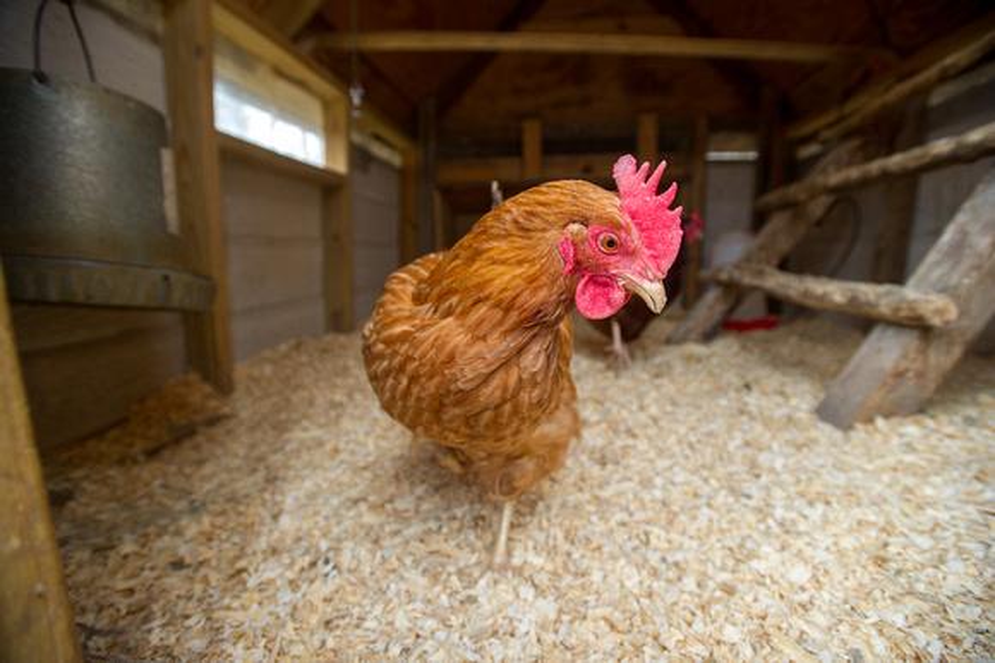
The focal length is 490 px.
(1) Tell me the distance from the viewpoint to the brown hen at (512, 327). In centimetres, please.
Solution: ~37.8 centimetres
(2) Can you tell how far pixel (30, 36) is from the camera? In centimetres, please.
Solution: ~51.5 centimetres
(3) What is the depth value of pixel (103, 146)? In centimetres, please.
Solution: ~44.9 centimetres
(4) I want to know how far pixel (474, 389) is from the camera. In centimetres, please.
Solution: ~38.6 centimetres
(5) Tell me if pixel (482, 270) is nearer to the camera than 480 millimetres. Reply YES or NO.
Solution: YES
